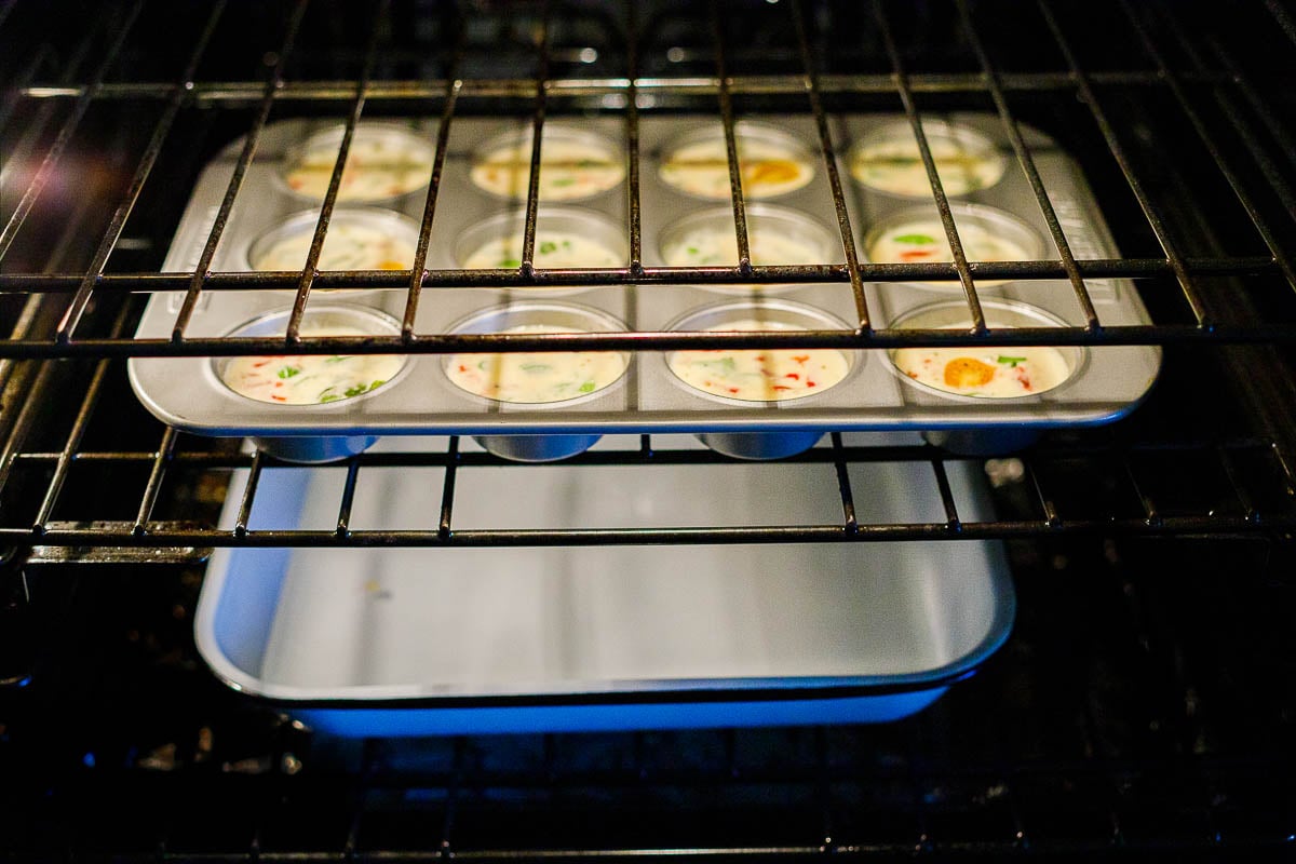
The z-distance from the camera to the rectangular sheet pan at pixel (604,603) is 53.6cm.
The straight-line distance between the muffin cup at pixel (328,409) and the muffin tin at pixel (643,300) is 12.1cm.
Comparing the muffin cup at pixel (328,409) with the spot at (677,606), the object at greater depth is the spot at (677,606).
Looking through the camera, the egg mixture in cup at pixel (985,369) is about 52.1cm away.
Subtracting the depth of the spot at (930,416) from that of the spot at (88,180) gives 11.0cm.
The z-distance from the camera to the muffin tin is 51.5cm.
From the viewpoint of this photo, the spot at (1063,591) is 55.3cm away.
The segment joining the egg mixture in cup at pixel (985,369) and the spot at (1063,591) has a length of 9.8cm.
